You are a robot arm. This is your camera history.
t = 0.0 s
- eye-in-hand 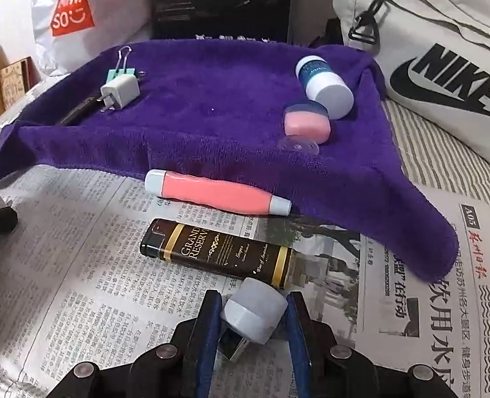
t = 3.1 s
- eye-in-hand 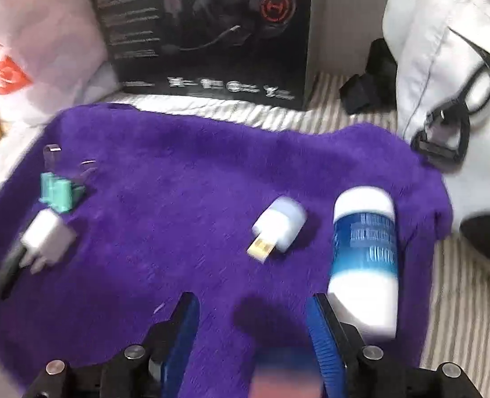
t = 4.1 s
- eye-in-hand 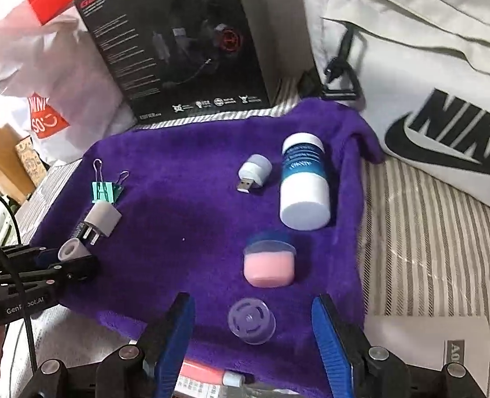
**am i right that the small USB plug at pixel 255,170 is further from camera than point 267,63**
no

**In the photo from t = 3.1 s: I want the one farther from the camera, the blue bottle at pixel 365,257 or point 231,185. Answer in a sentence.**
Depth comparison of the blue bottle at pixel 365,257 and point 231,185: the farther is point 231,185.

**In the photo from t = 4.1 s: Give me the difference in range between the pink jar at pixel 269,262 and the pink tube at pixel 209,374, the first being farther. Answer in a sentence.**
Depth-wise, the pink jar at pixel 269,262 exceeds the pink tube at pixel 209,374 by 3.2 centimeters.

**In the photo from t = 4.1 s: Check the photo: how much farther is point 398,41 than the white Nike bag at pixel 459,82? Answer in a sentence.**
The depth gap between the white Nike bag at pixel 459,82 and the farther point 398,41 is 2.3 centimeters.

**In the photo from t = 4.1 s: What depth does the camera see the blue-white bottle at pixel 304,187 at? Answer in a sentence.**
Looking through the camera, the blue-white bottle at pixel 304,187 is about 18.4 centimeters away.

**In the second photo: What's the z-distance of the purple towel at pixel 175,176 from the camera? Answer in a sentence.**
The purple towel at pixel 175,176 sits 19.6 centimeters from the camera.

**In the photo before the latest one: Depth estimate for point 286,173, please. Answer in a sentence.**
The scene depth at point 286,173 is 17.3 centimeters.

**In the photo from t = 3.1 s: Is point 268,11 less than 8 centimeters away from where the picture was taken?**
no

